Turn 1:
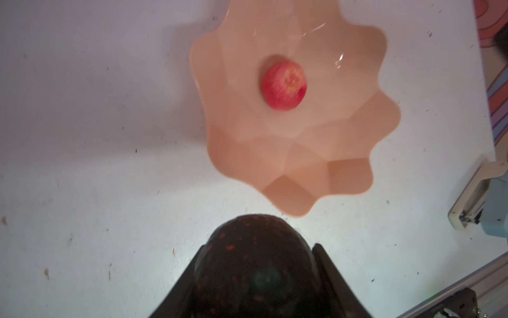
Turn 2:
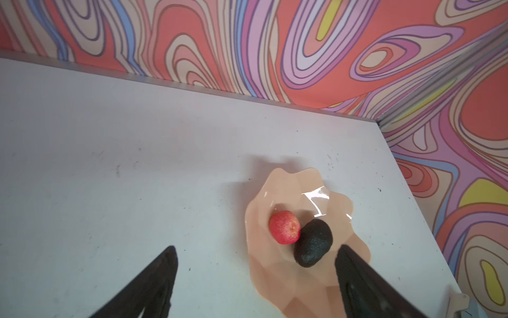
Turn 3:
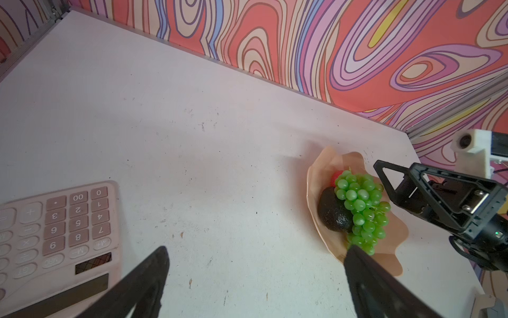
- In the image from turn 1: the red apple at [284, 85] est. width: 55 mm
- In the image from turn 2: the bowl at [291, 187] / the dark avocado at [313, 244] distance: 109 mm
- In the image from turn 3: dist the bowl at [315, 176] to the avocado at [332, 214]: 83 mm
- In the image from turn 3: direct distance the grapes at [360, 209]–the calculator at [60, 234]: 436 mm
